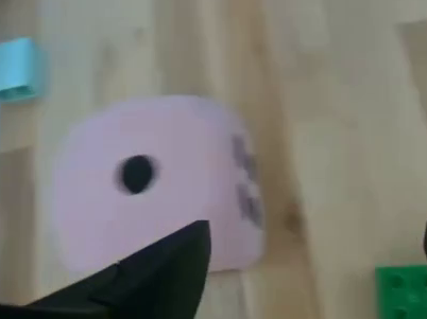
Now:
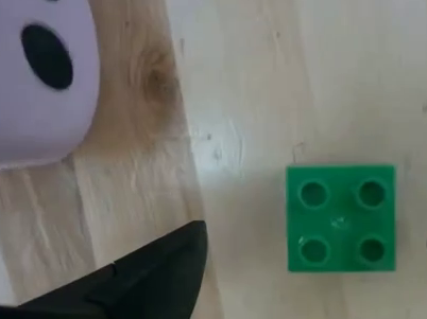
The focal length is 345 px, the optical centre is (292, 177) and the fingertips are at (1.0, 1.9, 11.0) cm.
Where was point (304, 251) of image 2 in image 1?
[393, 316]
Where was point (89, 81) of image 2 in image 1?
[264, 224]
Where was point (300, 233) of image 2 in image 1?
[390, 305]
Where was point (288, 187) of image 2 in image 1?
[378, 278]
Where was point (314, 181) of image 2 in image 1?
[396, 274]
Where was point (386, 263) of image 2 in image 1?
out of view
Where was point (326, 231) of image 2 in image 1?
[406, 303]
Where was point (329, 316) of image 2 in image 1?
out of view
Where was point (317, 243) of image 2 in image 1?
[400, 311]
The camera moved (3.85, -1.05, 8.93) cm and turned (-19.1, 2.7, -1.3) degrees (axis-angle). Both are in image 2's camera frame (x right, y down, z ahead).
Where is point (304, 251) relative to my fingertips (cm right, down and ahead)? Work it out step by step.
Same point in image 1: (393, 316)
Lens distortion: small
Corrected for the turn = (393, 316) rotated by (19.1, -2.7, 1.3) degrees = (367, 195)
Shift in x = 367 - 304 = 63 px
Pixels from centre = 367 - 292 = 75 px
Depth = (focal length · move right - pixels from centre · move ahead) / shift = (345 · 3.85 - 75 · 8.93) / 63 = (1328.25 - 669.75) / 63 = 658.5 / 63 = 10.5 cm
Right of the camera = (x - centre x) · depth / focal length = (304 - 292) · 10.5 / 345 = 0.4 cm
Down from the camera = (y - centre y) · depth / focal length = (251 - 177) · 10.5 / 345 = 2.3 cm
From the fingertips = (right, down, depth) - fingertips = (0.4, 2.3, 10.5) - (1.0, 1.9, 11.0) = (-0.6, 0.4, -0.5) cm
Would the fingertips close on that exact spot? yes
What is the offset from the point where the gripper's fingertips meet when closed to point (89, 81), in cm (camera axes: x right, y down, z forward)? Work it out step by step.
Same point in image 1: (264, 224)
Lens distortion: small
Corrected for the turn = (264, 224) rotated by (19.1, -2.7, 1.3) degrees = (247, 107)
Shift in x = 247 - 89 = 158 px
Pixels from centre = 247 - 292 = -45 px
Depth = (focal length · move right - pixels from centre · move ahead) / shift = (345 · 3.85 - (-45) · 8.93) / 158 = (1328.25 - (-401.85)) / 158 = 1730.1 / 158 = 10.9 cm
Right of the camera = (x - centre x) · depth / focal length = (89 - 292) · 10.9 / 345 = -6.4 cm
Down from the camera = (y - centre y) · depth / focal length = (81 - 177) · 10.9 / 345 = -3.0 cm
From the fingertips = (right, down, depth) - fingertips = (-6.4, -3.0, 10.9) - (1.0, 1.9, 11.0) = (-7.4, -4.9, -0.1) cm
Would the fingertips close on that exact spot? no
